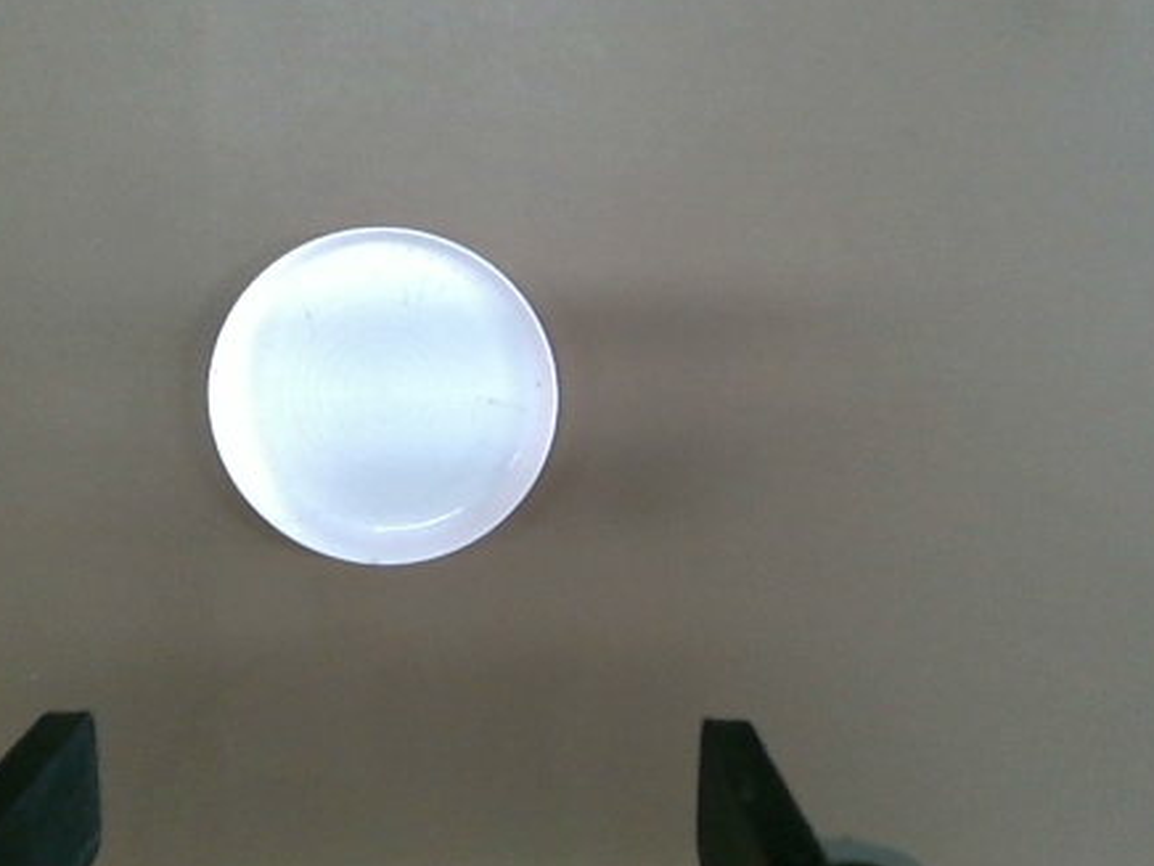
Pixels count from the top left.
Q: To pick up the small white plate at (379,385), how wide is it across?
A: 18.5 cm wide.
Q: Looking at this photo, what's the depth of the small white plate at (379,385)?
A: The camera is 55.9 cm from the small white plate at (379,385).
